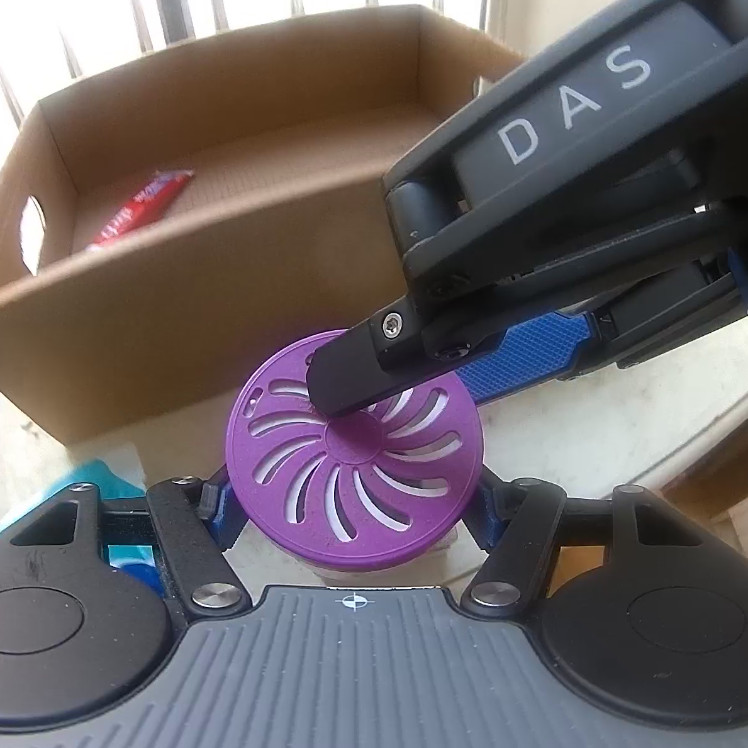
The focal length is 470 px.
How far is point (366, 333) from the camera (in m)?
0.101
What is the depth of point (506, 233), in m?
0.064
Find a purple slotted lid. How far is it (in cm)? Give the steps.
Pixel: (367, 489)
Edges: (231, 412), (468, 499)
Size in pixels = √((468 - 231)² + (499 - 412)²) = 252 px
Real size ≈ 6.6 cm
Distance = focal length × real size / size in pixels = 470 × 6.6 / 252 = 12.3 cm
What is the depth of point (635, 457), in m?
0.217
